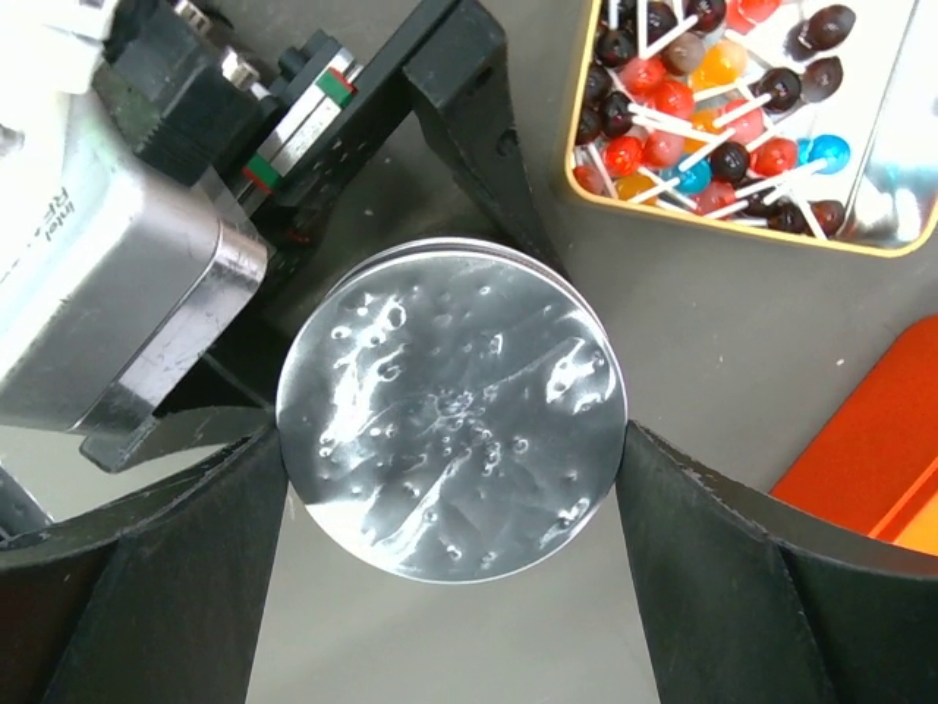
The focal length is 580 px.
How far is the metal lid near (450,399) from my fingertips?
Approximately 18 mm
